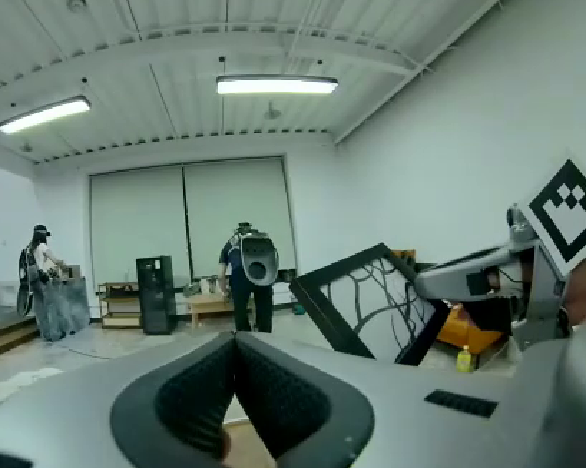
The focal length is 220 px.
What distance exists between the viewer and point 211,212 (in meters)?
3.412

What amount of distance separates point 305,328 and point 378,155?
8.773 feet

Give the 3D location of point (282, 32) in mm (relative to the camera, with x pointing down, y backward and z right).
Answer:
(-1809, -1552, 25)

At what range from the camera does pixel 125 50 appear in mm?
1100

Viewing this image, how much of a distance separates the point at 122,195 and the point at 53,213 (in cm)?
133.8

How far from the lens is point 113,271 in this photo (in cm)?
276.0

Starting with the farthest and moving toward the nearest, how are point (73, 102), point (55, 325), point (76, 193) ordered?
point (76, 193)
point (55, 325)
point (73, 102)

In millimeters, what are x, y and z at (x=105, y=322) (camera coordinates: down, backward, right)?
(1376, -2281, -2666)

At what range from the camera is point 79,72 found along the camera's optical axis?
0.991m

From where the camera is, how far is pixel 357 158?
3.675 meters

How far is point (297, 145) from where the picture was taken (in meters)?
3.726

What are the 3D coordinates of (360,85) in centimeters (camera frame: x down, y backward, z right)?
(-190.3, -256.1, 96.6)

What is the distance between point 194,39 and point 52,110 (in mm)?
1520

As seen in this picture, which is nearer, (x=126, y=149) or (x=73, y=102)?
(x=73, y=102)

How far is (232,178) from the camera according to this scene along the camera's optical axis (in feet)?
11.666

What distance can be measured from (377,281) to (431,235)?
2.882 m

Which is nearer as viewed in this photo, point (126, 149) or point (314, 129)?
point (126, 149)

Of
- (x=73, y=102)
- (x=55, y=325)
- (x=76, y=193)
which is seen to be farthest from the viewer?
(x=76, y=193)

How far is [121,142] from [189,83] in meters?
1.721

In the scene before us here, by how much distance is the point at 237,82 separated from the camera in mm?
1633

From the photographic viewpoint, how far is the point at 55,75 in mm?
884

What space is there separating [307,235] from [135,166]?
315.4 cm

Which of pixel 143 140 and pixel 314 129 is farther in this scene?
pixel 314 129
